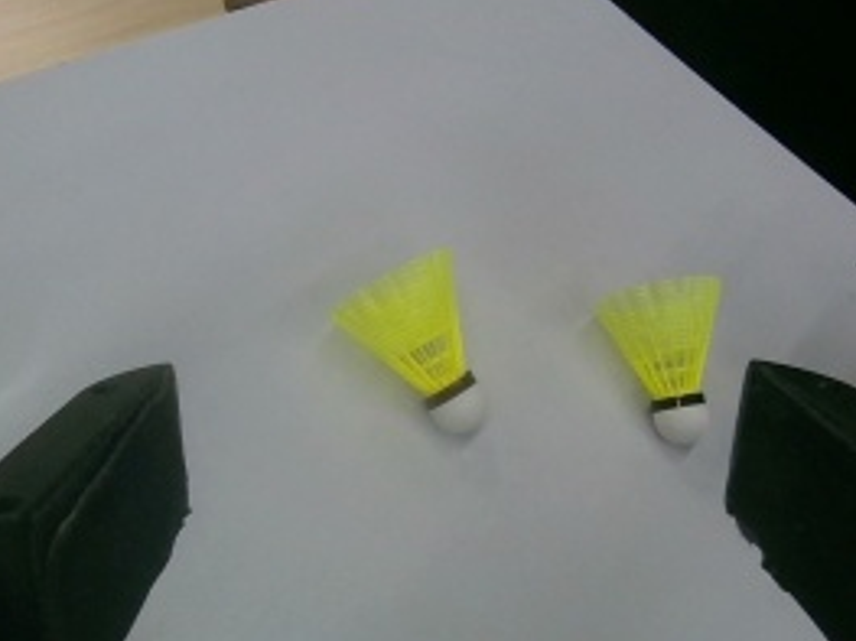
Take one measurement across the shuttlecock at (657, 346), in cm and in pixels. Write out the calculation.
Actual span: about 7.2 cm
Endpoints: (657, 284), (657, 427)
Apparent span = 427 - 284 = 143 px
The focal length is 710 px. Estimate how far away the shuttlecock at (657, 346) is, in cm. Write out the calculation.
Distance = focal length * actual span / apparent span = 710 * 7.2 / 143 = 35.7 cm
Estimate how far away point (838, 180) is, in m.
0.61
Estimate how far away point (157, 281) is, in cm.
33.7
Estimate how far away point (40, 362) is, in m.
0.30
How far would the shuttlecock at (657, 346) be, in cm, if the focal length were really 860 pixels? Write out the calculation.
Distance = focal length * actual span / apparent span = 860 * 7.2 / 143 = 43.3 cm
